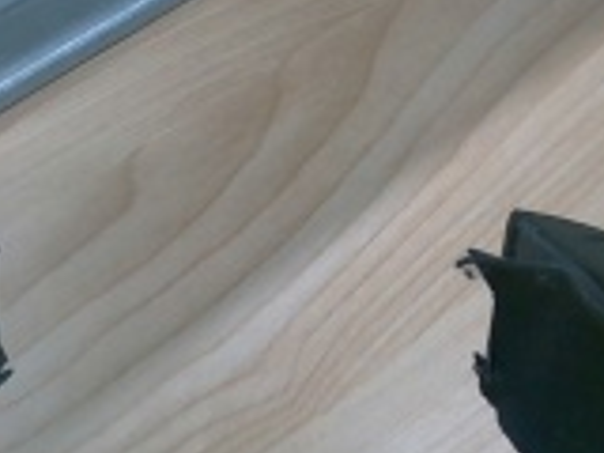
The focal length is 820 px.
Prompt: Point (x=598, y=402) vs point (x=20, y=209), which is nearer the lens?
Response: Between point (x=598, y=402) and point (x=20, y=209), the one more in the foreground is point (x=598, y=402).

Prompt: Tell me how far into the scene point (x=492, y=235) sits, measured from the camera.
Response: The image puts point (x=492, y=235) at a depth of 23.4 centimeters.

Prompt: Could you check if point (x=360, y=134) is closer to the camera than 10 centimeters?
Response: Nope

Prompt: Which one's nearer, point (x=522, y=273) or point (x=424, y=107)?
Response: When point (x=522, y=273) and point (x=424, y=107) are compared by distance to the camera, the closer is point (x=522, y=273).

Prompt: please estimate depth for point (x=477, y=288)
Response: In this image, the depth of point (x=477, y=288) is roughly 22.5 centimeters.

